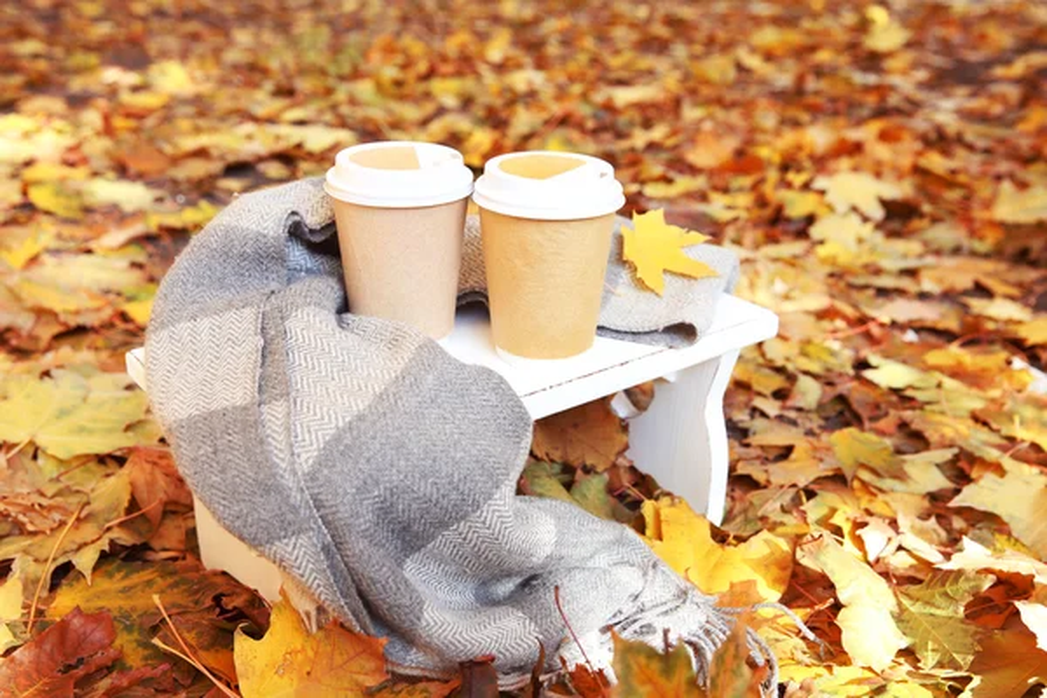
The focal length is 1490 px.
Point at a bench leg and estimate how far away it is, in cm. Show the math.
Location: (688, 435)
Endpoints: (688, 503), (691, 367)
Apparent size = √((691 - 688)² + (503 - 367)²) = 136 px
True size ≈ 9.6 cm
Depth = focal length × true size / apparent size = 1490 × 9.6 / 136 = 105.2 cm
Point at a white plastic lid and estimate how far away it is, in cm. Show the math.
Location: (398, 175)
Endpoints: (327, 175), (472, 175)
Apparent size = 472 - 327 = 145 px
True size ≈ 8.5 cm
Depth = focal length × true size / apparent size = 1490 × 8.5 / 145 = 87.3 cm
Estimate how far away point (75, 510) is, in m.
1.026
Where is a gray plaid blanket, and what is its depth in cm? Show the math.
Location: (388, 463)
Endpoints: (168, 280), (770, 683)
Apparent size = √((770 - 168)² + (683 - 280)²) = 724 px
True size ≈ 41.1 cm
Depth = focal length × true size / apparent size = 1490 × 41.1 / 724 = 84.6 cm
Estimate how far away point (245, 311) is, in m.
0.884
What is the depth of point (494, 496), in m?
0.832
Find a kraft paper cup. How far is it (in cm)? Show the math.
Location: (547, 250)
Endpoints: (541, 358), (550, 152)
Apparent size = √((550 - 541)² + (358 - 152)²) = 206 px
True size ≈ 12.2 cm
Depth = focal length × true size / apparent size = 1490 × 12.2 / 206 = 88.2 cm
